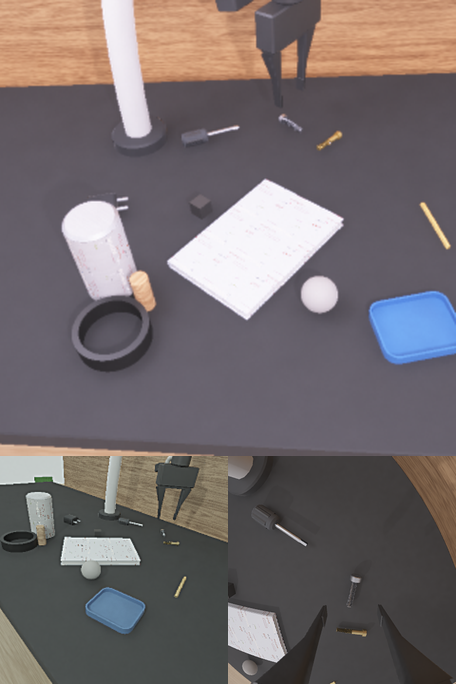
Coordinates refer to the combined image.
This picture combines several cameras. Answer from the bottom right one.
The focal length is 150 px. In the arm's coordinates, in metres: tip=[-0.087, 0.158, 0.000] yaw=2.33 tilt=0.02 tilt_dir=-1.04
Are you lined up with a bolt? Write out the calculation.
Bolt: pixel (354, 580)
Spot straight below the gripper: (352, 591)
Gap right in the picture ≈ 0.004 m
Gap up in the picture ≈ 0.017 m
Picture right, in the arm's axes = (cos(yaw), sin(yaw)) = (cos(2.33), sin(2.33)) = (-0.688, 0.725)
Picture up, in the arm's axes = (-sin(yaw), cos(yaw)) = (-0.725, -0.688)
Move = gap right * picture right + gap up * picture up = 0.004 * (-0.688, 0.725) + 0.017 * (-0.725, -0.688) = (-0.015, -0.009) m
Goal = tip + move = (-0.087, 0.158) + (-0.015, -0.009) = (-0.102, 0.149) m
Length of the move = sqrt((-0.015)^2 + (-0.009)^2) = 0.017 m
Lined up (within 0.02 m)? 0.017 < 0.02, so yes
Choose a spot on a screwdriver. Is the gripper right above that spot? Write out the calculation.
Screwdriver: pixel (272, 522)
Spot straight below the gripper: (352, 591)
Gap right in the picture ≈ -0.099 m
Gap up in the picture ≈ 0.094 m
Picture right, in the arm's axes = (cos(yaw), sin(yaw)) = (cos(2.33), sin(2.33)) = (-0.688, 0.725)
Picture up, in the arm's axes = (-sin(yaw), cos(yaw)) = (-0.725, -0.688)
Move = gap right * picture right + gap up * picture up = -0.099 * (-0.688, 0.725) + 0.094 * (-0.725, -0.688) = (0.000, -0.136) m
Goal = tip + move = (-0.087, 0.158) + (0.000, -0.136) = (-0.087, 0.022) m
Length of the move = sqrt(0.000^2 + (-0.136)^2) = 0.136 m
Lined up (within 0.02 m)? 0.136 >= 0.02, so no
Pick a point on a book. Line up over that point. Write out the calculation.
Book: pixel (248, 629)
Spot straight below the gripper: (352, 591)
Gap right in the picture ≈ -0.206 m
Gap up in the picture ≈ -0.097 m
Picture right, in the arm's axes = (cos(yaw), sin(yaw)) = (cos(2.33), sin(2.33)) = (-0.688, 0.725)
Picture up, in the arm's axes = (-sin(yaw), cos(yaw)) = (-0.725, -0.688)
Move = gap right * picture right + gap up * picture up = -0.206 * (-0.688, 0.725) + (-0.097) * (-0.725, -0.688) = (0.212, -0.083) m
Goal = tip + move = (-0.087, 0.158) + (0.212, -0.083) = (0.125, 0.075) m
Length of the move = sqrt(0.212^2 + (-0.083)^2) = 0.228 m
Lined up before moving (within 0.02 m)? 0.228 >= 0.02, so no
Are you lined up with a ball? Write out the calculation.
Ball: pixel (250, 667)
Spot straight below the gripper: (352, 591)
Gap right in the picture ≈ -0.254 m
Gap up in the picture ≈ -0.223 m
Picture right, in the arm's axes = (cos(yaw), sin(yaw)) = (cos(2.33), sin(2.33)) = (-0.688, 0.725)
Picture up, in the arm's axes = (-sin(yaw), cos(yaw)) = (-0.725, -0.688)
Move = gap right * picture right + gap up * picture up = -0.254 * (-0.688, 0.725) + (-0.223) * (-0.725, -0.688) = (0.336, -0.031) m
Goal = tip + move = (-0.087, 0.158) + (0.336, -0.031) = (0.249, 0.127) m
Length of the move = sqrt(0.336^2 + (-0.031)^2) = 0.337 m
Lined up (within 0.02 m)? 0.337 >= 0.02, so no
